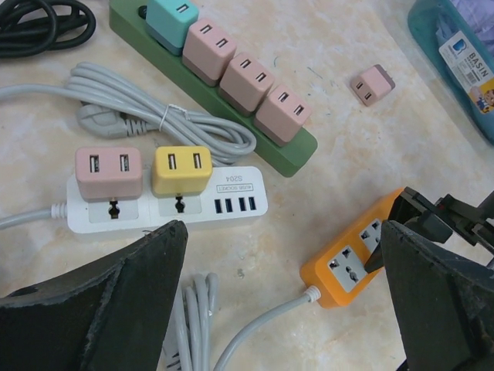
Operator: Does the orange socket strip fall inside the left half of the frame?
Robot: no
Operator: Relative to the orange socket strip, is the camera's pointing error a leftward one?
Robot: yes
